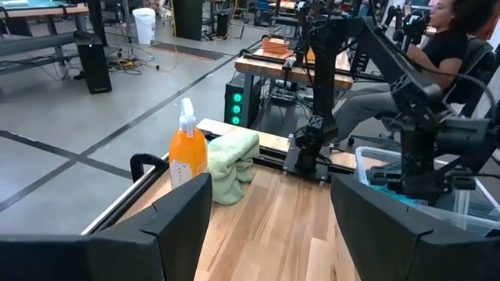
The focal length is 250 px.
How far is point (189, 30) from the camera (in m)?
5.539
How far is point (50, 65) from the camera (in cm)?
350.6
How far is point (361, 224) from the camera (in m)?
0.082
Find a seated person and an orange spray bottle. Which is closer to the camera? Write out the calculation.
Seated person: at (437, 39), depth ~ 163.0 cm
Orange spray bottle: at (188, 157), depth ~ 52.4 cm
Depths: 52.4 < 163.0
Answer: orange spray bottle
